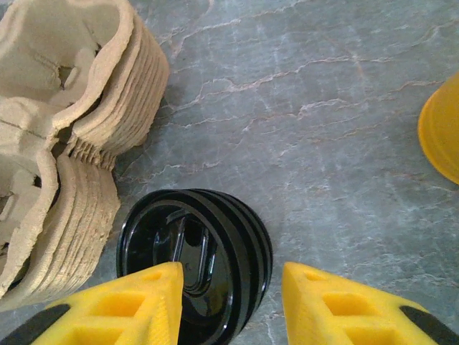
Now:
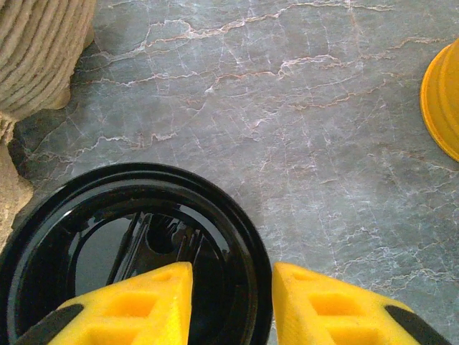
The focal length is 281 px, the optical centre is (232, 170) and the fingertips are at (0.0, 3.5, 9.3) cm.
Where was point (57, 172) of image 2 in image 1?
[136, 190]
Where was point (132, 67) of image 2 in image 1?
[189, 114]
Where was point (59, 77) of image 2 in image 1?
[145, 126]
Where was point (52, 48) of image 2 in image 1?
[143, 108]
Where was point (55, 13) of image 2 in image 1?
[145, 88]
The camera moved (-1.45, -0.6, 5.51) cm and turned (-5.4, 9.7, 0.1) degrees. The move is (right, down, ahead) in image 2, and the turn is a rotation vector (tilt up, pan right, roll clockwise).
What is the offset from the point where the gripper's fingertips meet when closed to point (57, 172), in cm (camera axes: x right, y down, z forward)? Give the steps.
Same point in image 1: (136, 190)
Lens distortion: small, but the shift is too small to rely on once the turn is undone
Depth ≈ 17.8 cm
Right of the camera = (x − centre x) × depth ÷ focal length = (57 − 232) × 17.8 ÷ 281 = -11.1 cm
Down from the camera = (y − centre y) × depth ÷ focal length = (172 − 170) × 17.8 ÷ 281 = 0.1 cm
Offset = (right, down, depth) − fingertips = (-11.1, 0.1, 17.8) − (0.0, 3.5, 9.3) = (-11.1, -3.4, 8.5) cm
Would the fingertips close on that exact spot? no
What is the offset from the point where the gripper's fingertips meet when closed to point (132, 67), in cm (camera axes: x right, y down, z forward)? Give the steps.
Same point in image 1: (189, 114)
Lens distortion: small
With the camera's turn undone = (189, 114) rotated by (5.4, -9.7, -0.1) degrees = (137, 83)
Parallax in y = 83 − 67 = 16 px
Pixels from centre = 83 − 170 = -87 px
Depth = (focal length × move down − pixels from centre × move ahead) ÷ parallax = (281 × (-0.6) − (-87) × 5.51) ÷ 16 = (-168.6 − (-479.37)) ÷ 16 = 310.77 ÷ 16 = 19.4 cm
Right of the camera = (x − centre x) × depth ÷ focal length = (132 − 232) × 19.4 ÷ 281 = -6.9 cm
Down from the camera = (y − centre y) × depth ÷ focal length = (67 − 170) × 19.4 ÷ 281 = -7.1 cm
Offset = (right, down, depth) − fingertips = (-6.9, -7.1, 19.4) − (0.0, 3.5, 9.3) = (-6.9, -10.6, 10.1) cm
Would the fingertips close on that exact spot? no
